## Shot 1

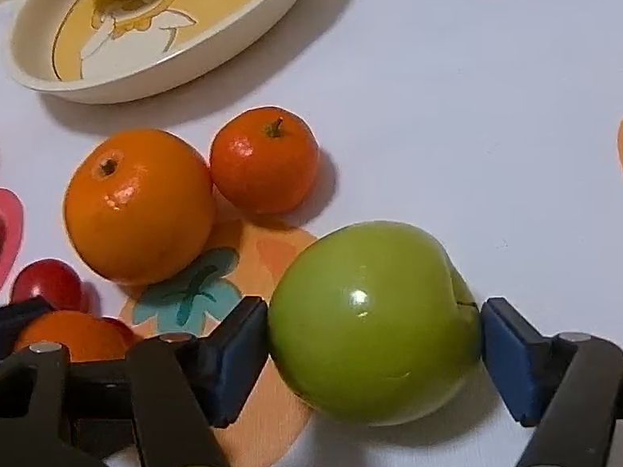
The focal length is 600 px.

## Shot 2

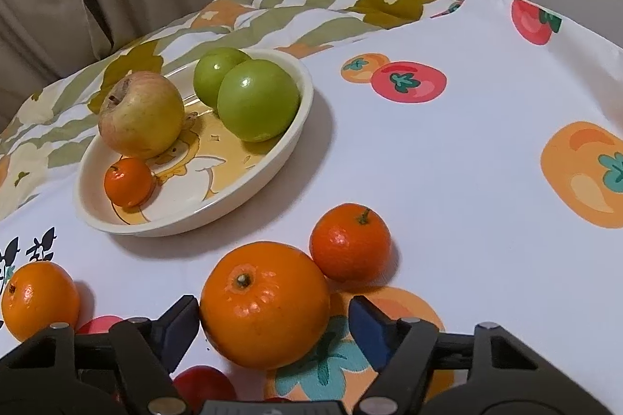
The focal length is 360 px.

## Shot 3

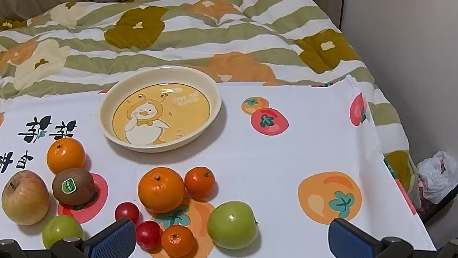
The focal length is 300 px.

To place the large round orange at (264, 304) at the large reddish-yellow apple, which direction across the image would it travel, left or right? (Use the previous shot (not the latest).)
left
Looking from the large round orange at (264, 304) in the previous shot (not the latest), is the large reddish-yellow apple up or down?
up
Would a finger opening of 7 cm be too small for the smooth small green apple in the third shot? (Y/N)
N
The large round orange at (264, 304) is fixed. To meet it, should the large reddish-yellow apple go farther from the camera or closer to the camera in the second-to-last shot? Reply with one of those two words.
closer
